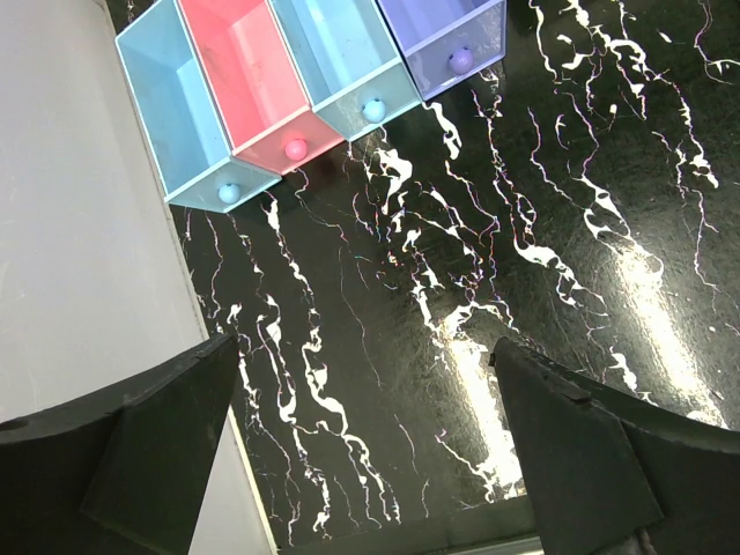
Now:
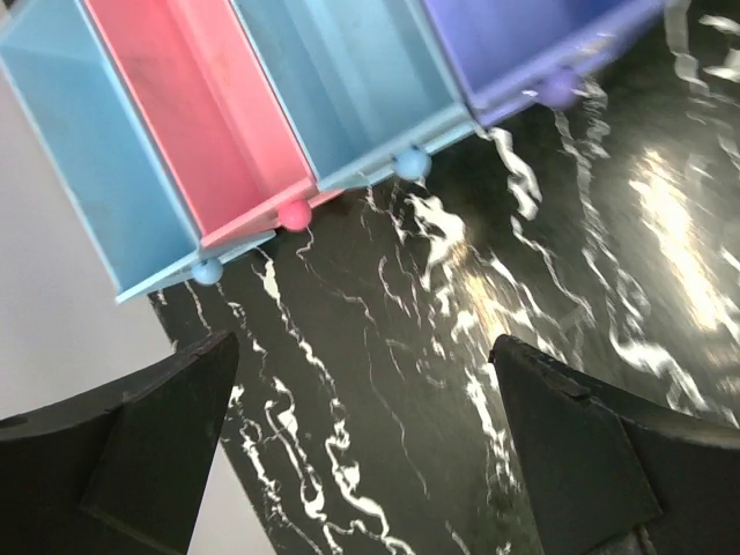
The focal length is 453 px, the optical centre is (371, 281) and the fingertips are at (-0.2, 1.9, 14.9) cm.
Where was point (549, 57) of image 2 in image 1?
[453, 24]
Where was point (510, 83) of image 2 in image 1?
[429, 41]
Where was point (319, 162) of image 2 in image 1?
[314, 100]
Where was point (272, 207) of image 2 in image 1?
[281, 127]
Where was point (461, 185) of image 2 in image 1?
[412, 141]
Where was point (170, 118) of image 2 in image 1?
[222, 84]
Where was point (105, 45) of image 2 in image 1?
[191, 36]
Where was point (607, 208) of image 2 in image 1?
[504, 150]
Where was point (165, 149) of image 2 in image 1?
[217, 97]
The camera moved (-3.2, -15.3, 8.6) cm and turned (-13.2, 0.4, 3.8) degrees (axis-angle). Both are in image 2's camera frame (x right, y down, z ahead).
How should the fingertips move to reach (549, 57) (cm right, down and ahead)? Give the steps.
Same point in image 1: (453, 24)
Lens distortion: small
Corrected for the turn = (453, 24) rotated by (13.2, -0.4, -3.8) degrees = (440, -144)
Parallax in y = -144 - 57 = -201 px
Pixels from centre = -144 - 281 = -425 px
Depth = (focal length · move down - pixels from centre · move ahead) / parallax = (453 · (-15.3) - (-425) · 8.6) / (-201) = (-6930.9 - (-3655)) / (-201) = -3275.9 / (-201) = 16.3 cm
Right of the camera ≈ 6.5 cm
Down from the camera ≈ -8.2 cm
From the fingertips = (right, down, depth) - fingertips = (6.5, -8.2, 16.3) - (-0.2, 1.9, 14.9) = (6.7, -10.1, 1.4) cm
Is that point where the fingertips would close? no
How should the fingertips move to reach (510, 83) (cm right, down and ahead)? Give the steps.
Same point in image 1: (429, 41)
Lens distortion: small
Corrected for the turn = (429, 41) rotated by (13.2, -0.4, -3.8) degrees = (413, -118)
Parallax in y = -118 - 83 = -201 px
Pixels from centre = -118 - 281 = -399 px
Depth = (focal length · move down - pixels from centre · move ahead) / parallax = (453 · (-15.3) - (-399) · 8.6) / (-201) = (-6930.9 - (-3431.4)) / (-201) = -3499.5 / (-201) = 17.4 cm
Right of the camera = (x - centre x) · depth / focal length = (510 - 371) · 17.4 / 453 = 5.3 cm
Down from the camera = (y - centre y) · depth / focal length = (83 - 281) · 17.4 / 453 = -7.6 cm
From the fingertips = (right, down, depth) - fingertips = (5.3, -7.6, 17.4) - (-0.2, 1.9, 14.9) = (5.5, -9.5, 2.5) cm
Is that point where the fingertips would close? no
